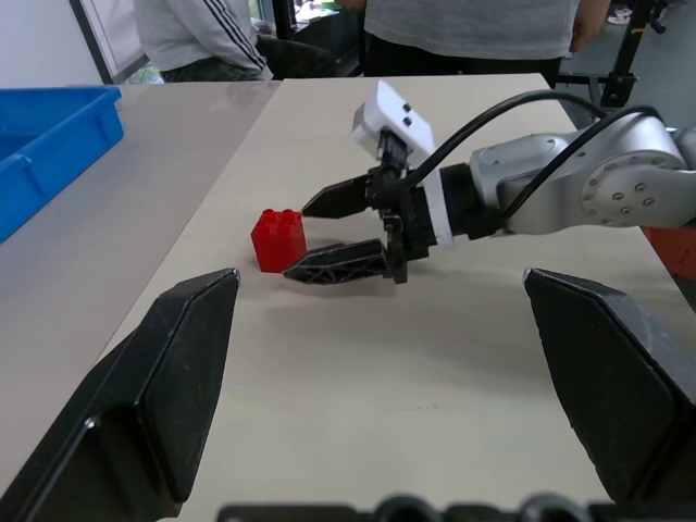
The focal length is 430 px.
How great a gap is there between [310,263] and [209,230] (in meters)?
0.130

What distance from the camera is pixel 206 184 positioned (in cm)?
44.7

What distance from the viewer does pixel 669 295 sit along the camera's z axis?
28.4 centimetres

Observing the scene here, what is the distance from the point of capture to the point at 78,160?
1.570 feet

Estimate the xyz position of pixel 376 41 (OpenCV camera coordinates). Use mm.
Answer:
(60, -451, 874)

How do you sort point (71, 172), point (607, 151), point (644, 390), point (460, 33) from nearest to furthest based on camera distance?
point (644, 390) < point (607, 151) < point (71, 172) < point (460, 33)

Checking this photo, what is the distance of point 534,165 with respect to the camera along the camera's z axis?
0.834ft

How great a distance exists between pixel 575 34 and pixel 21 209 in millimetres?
970

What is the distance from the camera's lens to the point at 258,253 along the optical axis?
0.319 m

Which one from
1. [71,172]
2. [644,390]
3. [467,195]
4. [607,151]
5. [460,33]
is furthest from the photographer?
[460,33]

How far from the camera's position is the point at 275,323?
28.9 cm

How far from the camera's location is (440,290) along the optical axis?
0.300 meters

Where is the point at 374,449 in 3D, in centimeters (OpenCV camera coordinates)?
(1.4, 9.7, 22.0)

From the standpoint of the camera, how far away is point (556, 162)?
23.3cm

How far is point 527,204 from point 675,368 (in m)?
0.208

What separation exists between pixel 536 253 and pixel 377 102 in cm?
16.5

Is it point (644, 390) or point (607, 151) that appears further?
point (607, 151)

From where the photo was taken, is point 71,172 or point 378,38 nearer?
point 71,172

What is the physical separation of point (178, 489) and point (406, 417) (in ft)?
0.596

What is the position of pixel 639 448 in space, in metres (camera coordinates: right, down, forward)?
(0.045, 0.029, 0.065)

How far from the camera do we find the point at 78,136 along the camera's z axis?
474 millimetres

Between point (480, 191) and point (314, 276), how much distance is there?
0.124m

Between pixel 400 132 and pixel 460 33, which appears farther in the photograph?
pixel 460 33
